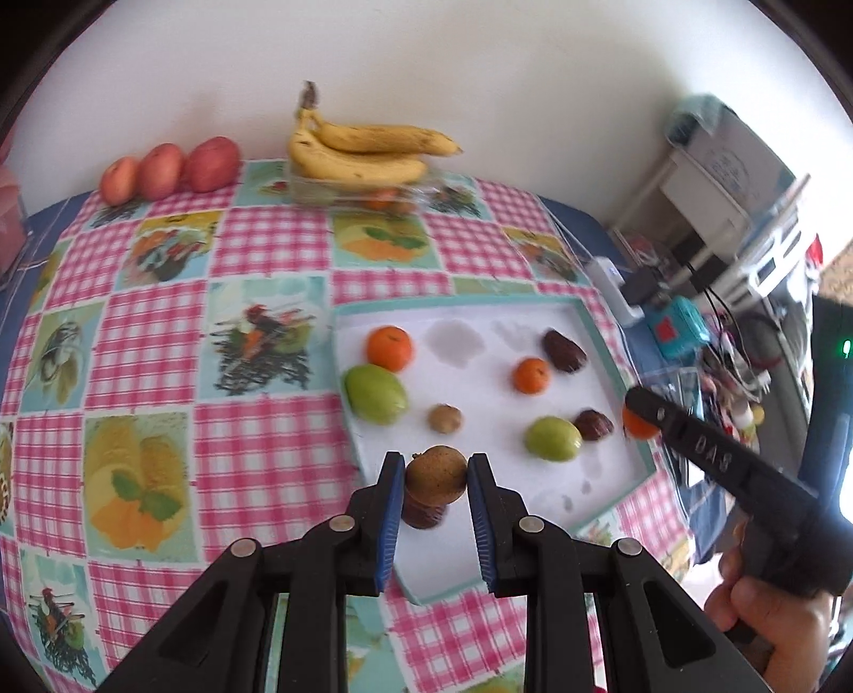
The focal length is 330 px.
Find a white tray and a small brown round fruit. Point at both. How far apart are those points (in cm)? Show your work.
White tray: at (436, 564), depth ≈ 21.0 cm
Small brown round fruit: at (445, 419), depth ≈ 24.5 cm
Gap across the image ≈ 10.4 cm
Depth gap = 24.5 - 21.0 = 3.5 cm
Straight-line distance = sqrt(gap across the image^2 + depth gap^2) = sqrt(10.4^2 + 3.5^2) = 11.0 cm
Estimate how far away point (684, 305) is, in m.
0.399
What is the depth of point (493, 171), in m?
0.484
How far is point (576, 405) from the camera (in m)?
0.320
